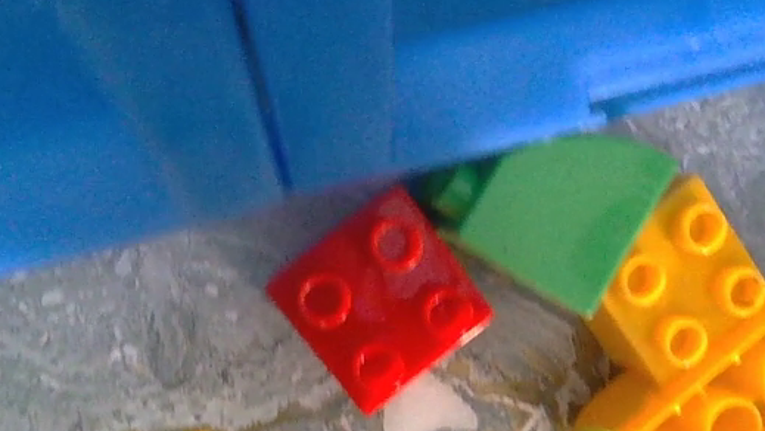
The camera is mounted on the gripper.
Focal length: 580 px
Would the red lego at (379,295) go between two walls 2 centimeters apart?
No.
Could you check which is nearer to the camera, the green curved lego at (559,210) or the blue bin at (146,62)?
blue bin
